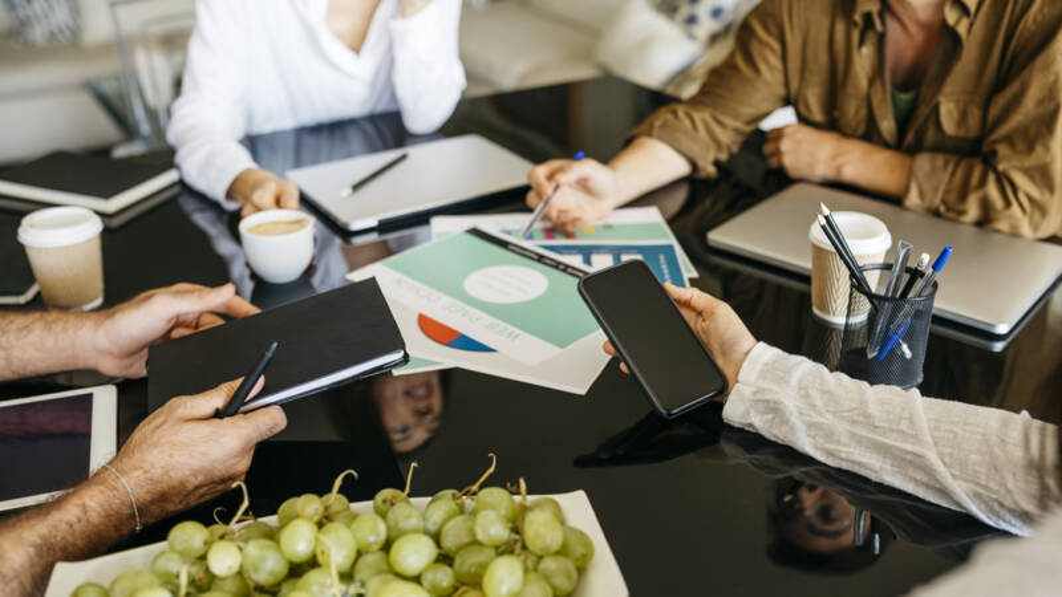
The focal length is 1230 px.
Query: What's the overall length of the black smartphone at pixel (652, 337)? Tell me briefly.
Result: 14.1 cm, roughly.
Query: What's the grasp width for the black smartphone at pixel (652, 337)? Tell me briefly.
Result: Somewhere near 6.1 cm.
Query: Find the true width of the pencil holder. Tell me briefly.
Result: Something like 7.2 cm.
